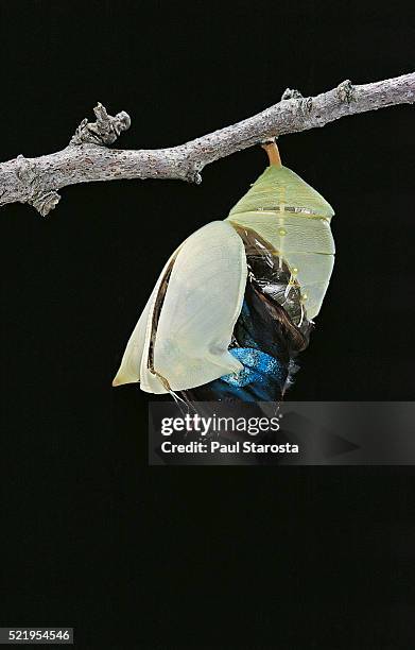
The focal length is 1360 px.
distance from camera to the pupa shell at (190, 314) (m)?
0.163

